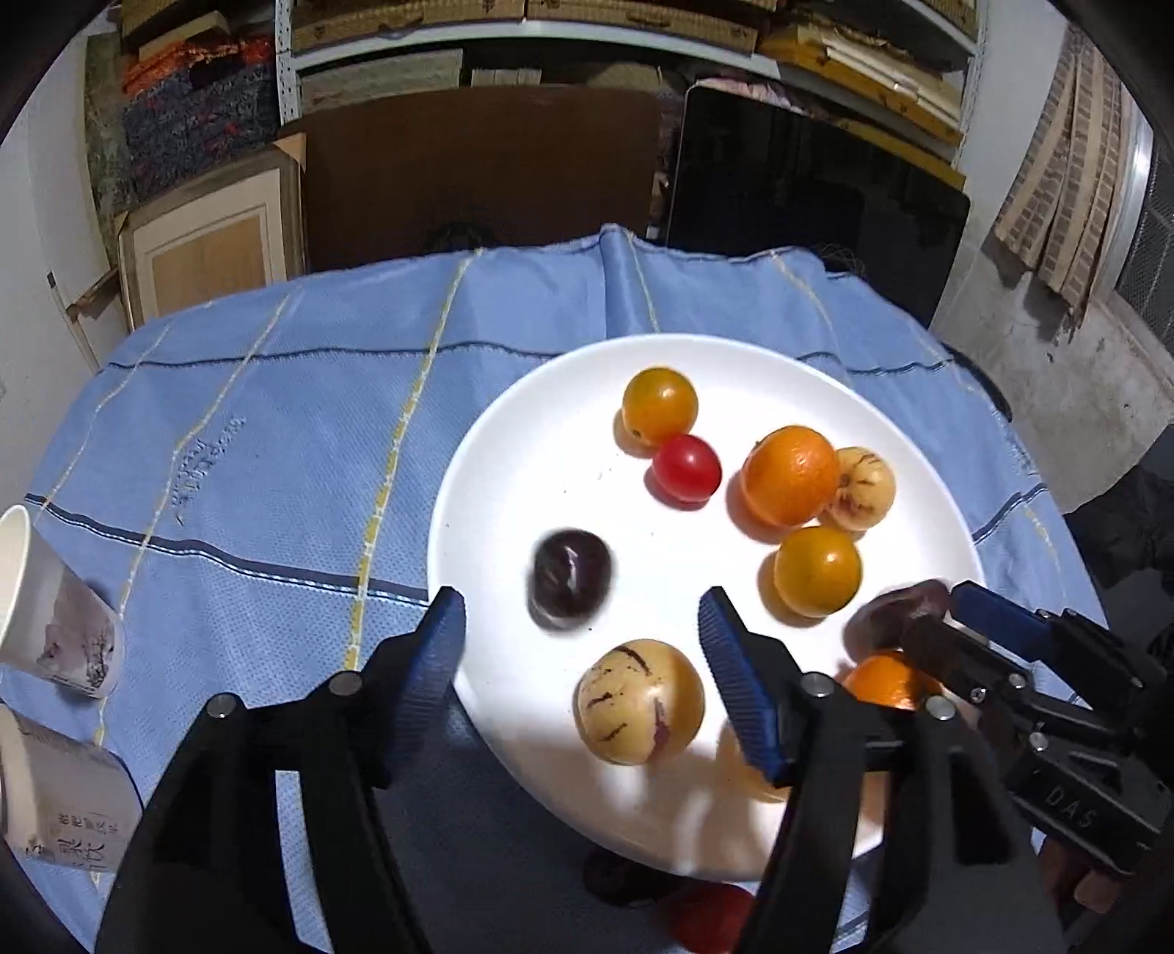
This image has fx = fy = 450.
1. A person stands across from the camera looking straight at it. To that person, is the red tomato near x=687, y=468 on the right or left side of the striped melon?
right
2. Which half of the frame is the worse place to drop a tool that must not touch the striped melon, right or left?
right
